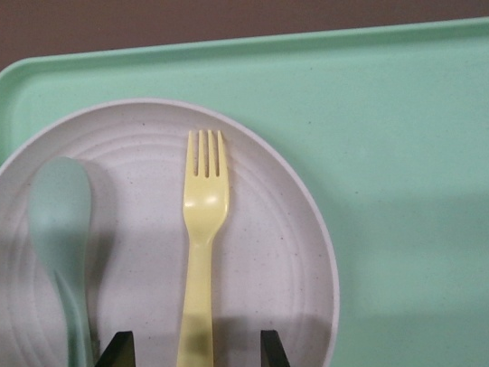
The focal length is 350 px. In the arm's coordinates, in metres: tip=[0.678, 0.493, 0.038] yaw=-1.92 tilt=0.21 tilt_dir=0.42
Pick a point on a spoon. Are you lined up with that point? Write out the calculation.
Spoon: pixel (60, 194)
Where the gripper would land: (205, 332)
Gap right in the picture ≈ -0.074 m
Gap up in the picture ≈ 0.073 m
Picture right, in the arm's axes = (cos(yaw), sin(yaw)) = (cos(-1.92), sin(-1.92)) = (-0.342, -0.940)
Picture up, in the arm's axes = (-sin(yaw), cos(yaw)) = (0.940, -0.342)
Move = gap right × picture right + gap up × picture up = -0.074 × (-0.342, -0.940) + 0.073 × (0.940, -0.342) = (0.094, 0.045) m
New position = tip + move = (0.678, 0.493) + (0.094, 0.045) = (0.772, 0.538) m
Length of the move = √(0.094² + 0.045²) = 0.104 m
Lined up (within 0.02 m)? 0.104 ≥ 0.02, so no
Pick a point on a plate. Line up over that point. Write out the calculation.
Plate: pixel (275, 276)
Where the gripper would land: (205, 332)
Gap right in the picture ≈ 0.037 m
Gap up in the picture ≈ 0.028 m
Picture right, in the arm's axes = (cos(yaw), sin(yaw)) = (cos(-1.92), sin(-1.92)) = (-0.342, -0.940)
Picture up, in the arm's axes = (-sin(yaw), cos(yaw)) = (0.940, -0.342)
Move = gap right × picture right + gap up × picture up = 0.037 × (-0.342, -0.940) + 0.028 × (0.940, -0.342) = (0.014, -0.044) m
New position = tip + move = (0.678, 0.493) + (0.014, -0.044) = (0.692, 0.449) m
Length of the move = √(0.014² + (-0.044)²) = 0.046 m
Lined up before the move (within 0.02 m)? 0.046 ≥ 0.02, so no
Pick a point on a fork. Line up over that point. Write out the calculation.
Fork: pixel (206, 187)
Where the gripper would land: (205, 332)
Gap right in the picture ≈ 0.002 m
Gap up in the picture ≈ 0.077 m
Picture right, in the arm's axes = (cos(yaw), sin(yaw)) = (cos(-1.92), sin(-1.92)) = (-0.342, -0.940)
Picture up, in the arm's axes = (-sin(yaw), cos(yaw)) = (0.940, -0.342)
Move = gap right × picture right + gap up × picture up = 0.002 × (-0.342, -0.940) + 0.077 × (0.940, -0.342) = (0.072, -0.028) m
New position = tip + move = (0.678, 0.493) + (0.072, -0.028) = (0.750, 0.465) m
Length of the move = √(0.072² + (-0.028)²) = 0.077 m
Lined up before the move (within 0.02 m)? 0.077 ≥ 0.02, so no
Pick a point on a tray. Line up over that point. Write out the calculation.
Tray: pixel (387, 117)
Where the gripper would land: (205, 332)
Gap right in the picture ≈ 0.099 m
Gap up in the picture ≈ 0.114 m
Picture right, in the arm's axes = (cos(yaw), sin(yaw)) = (cos(-1.92), sin(-1.92)) = (-0.342, -0.940)
Picture up, in the arm's axes = (-sin(yaw), cos(yaw)) = (0.940, -0.342)
Move = gap right × picture right + gap up × picture up = 0.099 × (-0.342, -0.940) + 0.114 × (0.940, -0.342) = (0.073, -0.132) m
New position = tip + move = (0.678, 0.493) + (0.073, -0.132) = (0.751, 0.361) m
Length of the move = √(0.073² + (-0.132)²) = 0.151 m
Lined up before the move (within 0.02 m)? 0.151 ≥ 0.02, so no
